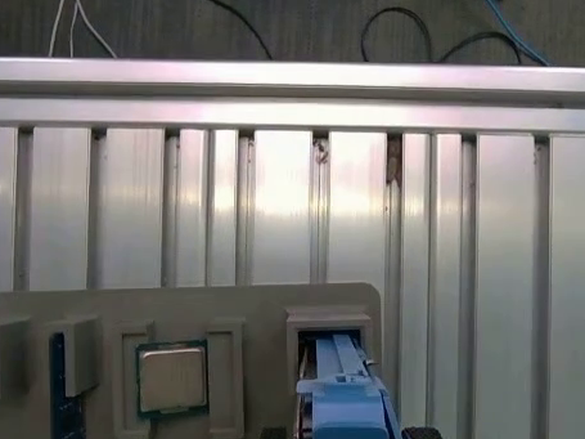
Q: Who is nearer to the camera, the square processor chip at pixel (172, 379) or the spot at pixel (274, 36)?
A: The square processor chip at pixel (172, 379) is the nearer one.
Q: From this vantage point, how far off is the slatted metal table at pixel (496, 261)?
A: I'd say 26.9 cm.
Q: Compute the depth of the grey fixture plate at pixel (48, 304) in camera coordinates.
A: Approximately 26.7 cm.
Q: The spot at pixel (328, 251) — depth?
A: Maybe 27.2 cm.
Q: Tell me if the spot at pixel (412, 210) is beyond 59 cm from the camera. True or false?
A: False.
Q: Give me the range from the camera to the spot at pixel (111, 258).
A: Looks like 27.7 cm.
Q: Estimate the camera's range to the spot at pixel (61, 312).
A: Roughly 26.5 cm from the viewpoint.
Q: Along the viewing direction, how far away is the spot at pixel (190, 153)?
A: I'd estimate 28.0 cm.
